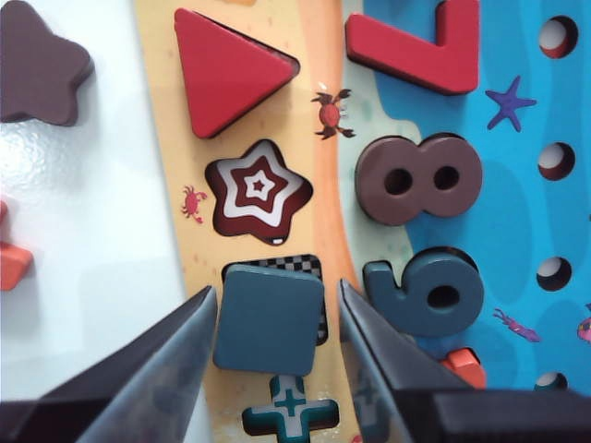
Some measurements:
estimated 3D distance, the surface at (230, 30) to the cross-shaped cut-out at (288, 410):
13.8 centimeters
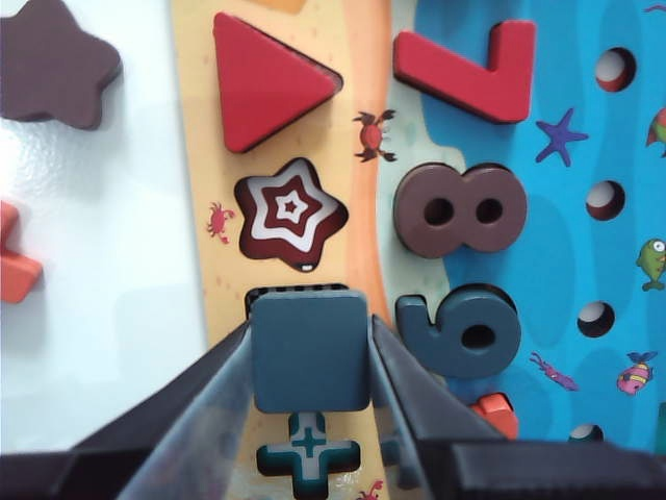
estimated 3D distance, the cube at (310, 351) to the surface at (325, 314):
1.0 centimeters
